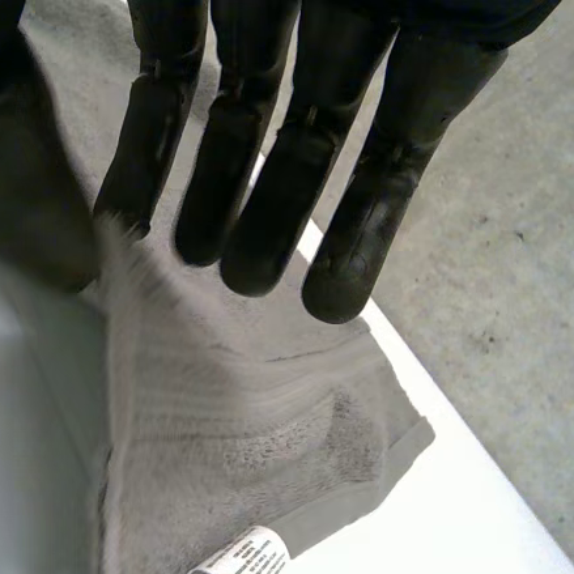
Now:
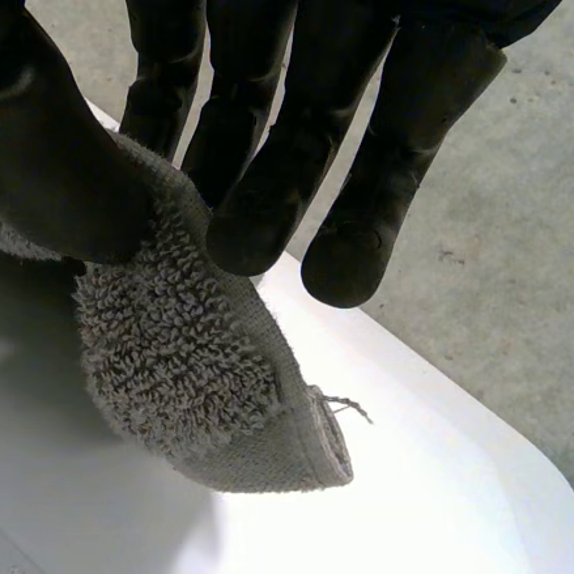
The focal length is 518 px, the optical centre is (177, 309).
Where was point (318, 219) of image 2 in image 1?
[511, 400]
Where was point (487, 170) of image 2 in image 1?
out of view
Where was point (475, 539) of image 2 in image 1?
out of view
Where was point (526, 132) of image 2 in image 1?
out of view
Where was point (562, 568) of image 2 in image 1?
out of view
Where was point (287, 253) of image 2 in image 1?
[463, 421]
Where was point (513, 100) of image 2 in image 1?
out of view
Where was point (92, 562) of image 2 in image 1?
out of view
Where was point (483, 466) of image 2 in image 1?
out of view
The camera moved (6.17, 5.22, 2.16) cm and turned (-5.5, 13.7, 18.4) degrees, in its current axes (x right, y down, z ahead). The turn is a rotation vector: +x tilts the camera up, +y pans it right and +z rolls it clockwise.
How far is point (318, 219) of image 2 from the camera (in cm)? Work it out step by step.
In image 1: (511, 400)
Lens distortion: small
Without the rotation = (511, 400) rotated by (5.5, -13.7, -18.4) degrees = (360, 264)
Shift in y = 264 - 219 = 45 px
Pixels from centre = 264 - 309 = -45 px
Depth = (focal length · move down - pixels from centre · move ahead) / shift = (518 · 5.22 - (-45) · 2.16) / 45 = (2703.96 - (-97.2)) / 45 = 2801.16 / 45 = 62.2 cm
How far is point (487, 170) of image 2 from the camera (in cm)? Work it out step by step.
In image 1: out of view, so can't triangulate
Depth by eye ≈ 53.8 cm
